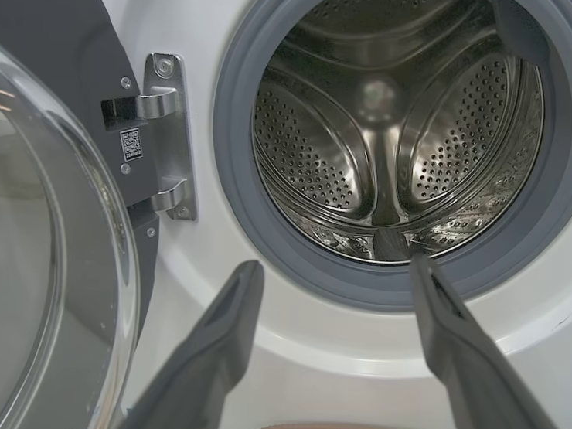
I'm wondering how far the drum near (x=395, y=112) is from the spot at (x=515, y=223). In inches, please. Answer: Roughly 11.7 inches in a straight line.
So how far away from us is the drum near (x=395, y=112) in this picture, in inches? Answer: Depth: 22.8 inches.
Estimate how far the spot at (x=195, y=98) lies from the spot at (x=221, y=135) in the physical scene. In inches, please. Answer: Looks like 1.3 inches.
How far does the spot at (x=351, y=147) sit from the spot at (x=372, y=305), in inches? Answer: Estimated: 12.4 inches.
